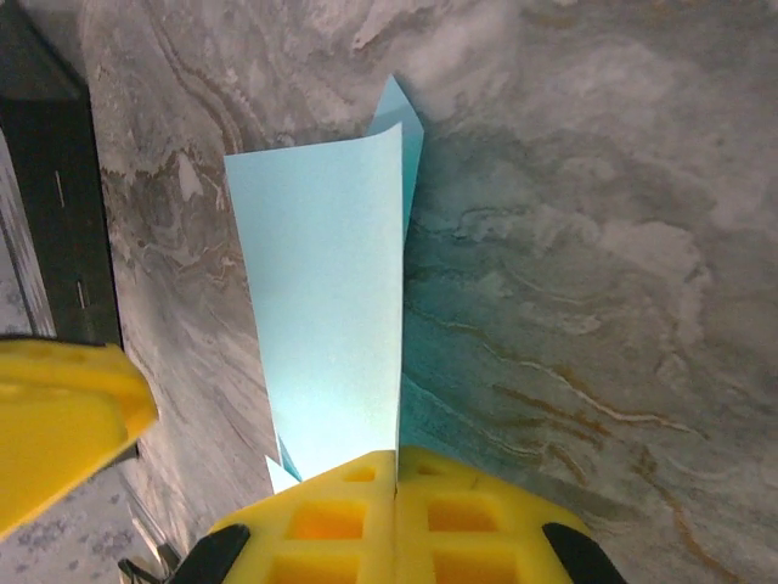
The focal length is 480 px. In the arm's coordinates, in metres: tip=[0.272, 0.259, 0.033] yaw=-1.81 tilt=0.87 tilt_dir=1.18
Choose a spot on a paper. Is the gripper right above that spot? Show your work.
Paper: at (322, 209)
Going straight down, the gripper lands at: (456, 436)
Offset right in the picture ≈ -0.042 m
Offset up in the picture ≈ 0.046 m
Picture right, in the arm's axes = (cos(yaw), sin(yaw)) = (cos(-1.81), sin(-1.81)) = (-0.237, -0.972)
Picture up, in the arm's axes = (-sin(yaw), cos(yaw)) = (0.972, -0.237)
Move = offset right · picture right + offset up · picture up = -0.042 · (-0.237, -0.972) + 0.046 · (0.972, -0.237) = (0.055, 0.030) m
Goal = tip + move = (0.272, 0.259) + (0.055, 0.030) = (0.327, 0.289) m
Length of the move = √(0.055² + 0.030²) = 0.063 m
Lined up (within 0.02 m)? 0.063 ≥ 0.02, so no
